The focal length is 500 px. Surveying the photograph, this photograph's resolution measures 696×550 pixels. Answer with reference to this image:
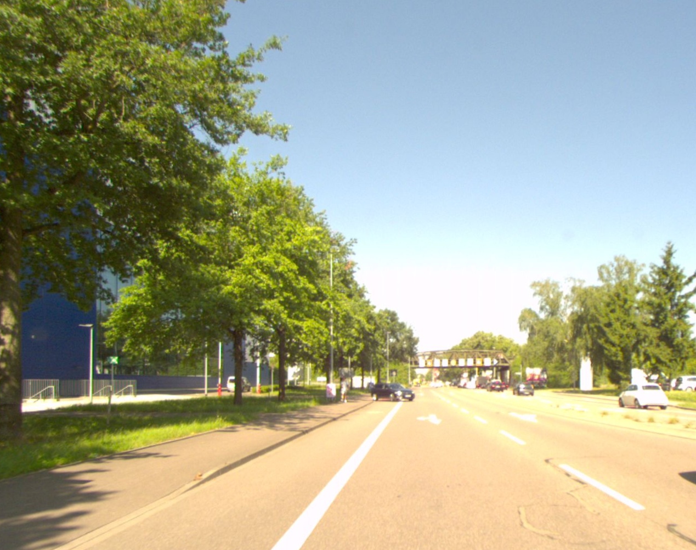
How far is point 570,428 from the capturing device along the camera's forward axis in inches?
549

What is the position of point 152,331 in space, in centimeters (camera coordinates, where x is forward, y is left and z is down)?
(2981, 1038, 336)

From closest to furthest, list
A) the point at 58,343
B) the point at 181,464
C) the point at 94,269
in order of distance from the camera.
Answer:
the point at 181,464
the point at 94,269
the point at 58,343

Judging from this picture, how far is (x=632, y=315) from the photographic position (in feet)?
157

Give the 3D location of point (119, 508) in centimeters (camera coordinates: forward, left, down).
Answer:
(670, 295, 307)

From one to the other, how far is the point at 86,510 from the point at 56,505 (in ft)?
1.69

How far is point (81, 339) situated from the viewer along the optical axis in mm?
38994

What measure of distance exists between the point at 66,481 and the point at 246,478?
8.57 ft

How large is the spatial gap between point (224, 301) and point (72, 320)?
62.1 feet

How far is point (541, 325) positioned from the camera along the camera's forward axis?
7523 cm

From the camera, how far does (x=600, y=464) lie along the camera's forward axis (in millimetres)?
8146

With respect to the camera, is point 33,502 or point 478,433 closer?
point 33,502

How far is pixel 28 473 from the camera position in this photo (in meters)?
8.44

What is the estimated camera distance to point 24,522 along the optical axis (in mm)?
6136

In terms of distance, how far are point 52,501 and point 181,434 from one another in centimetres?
652

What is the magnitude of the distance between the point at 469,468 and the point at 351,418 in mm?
13588

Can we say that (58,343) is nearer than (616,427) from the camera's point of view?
No

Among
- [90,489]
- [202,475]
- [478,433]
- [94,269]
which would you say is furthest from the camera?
[94,269]

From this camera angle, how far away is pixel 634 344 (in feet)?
155

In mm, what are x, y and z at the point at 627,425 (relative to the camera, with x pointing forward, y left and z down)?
(12898, -8172, 4227)

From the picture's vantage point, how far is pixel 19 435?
13.0 m

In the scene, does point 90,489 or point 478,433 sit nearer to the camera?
point 90,489

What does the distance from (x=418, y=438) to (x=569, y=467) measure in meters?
5.92
